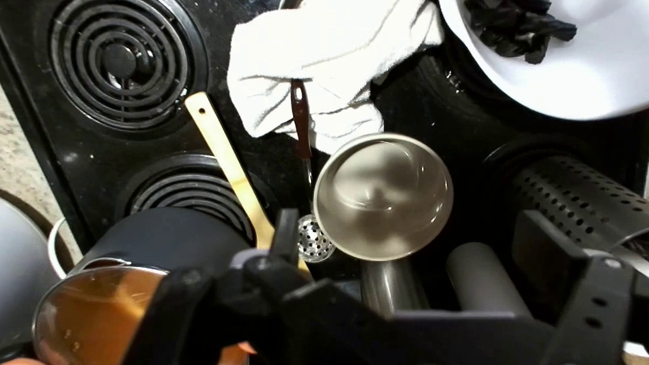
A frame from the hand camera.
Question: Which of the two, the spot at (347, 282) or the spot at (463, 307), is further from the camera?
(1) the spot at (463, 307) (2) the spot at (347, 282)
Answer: 2

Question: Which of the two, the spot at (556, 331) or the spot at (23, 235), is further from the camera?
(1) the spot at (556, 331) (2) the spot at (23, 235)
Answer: 2

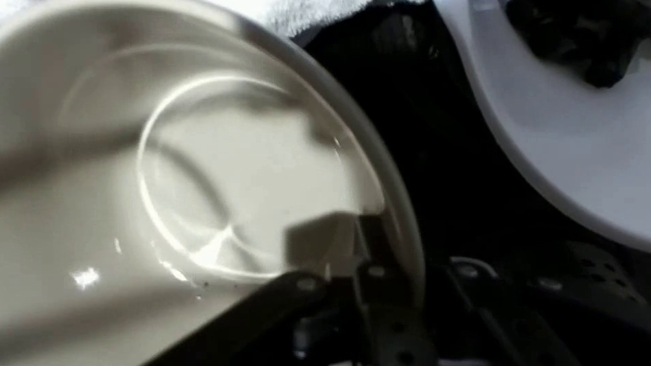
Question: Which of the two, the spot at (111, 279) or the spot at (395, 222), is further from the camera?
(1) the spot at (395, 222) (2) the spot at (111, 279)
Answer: 2

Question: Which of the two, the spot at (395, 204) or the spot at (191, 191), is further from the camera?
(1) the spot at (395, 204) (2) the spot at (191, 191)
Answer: 2

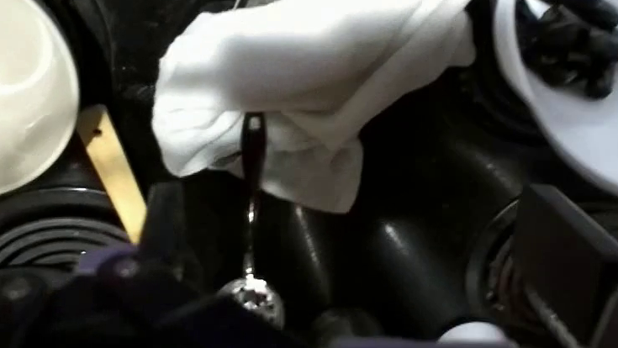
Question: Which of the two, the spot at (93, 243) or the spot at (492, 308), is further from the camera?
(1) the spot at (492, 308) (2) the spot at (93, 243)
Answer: 1

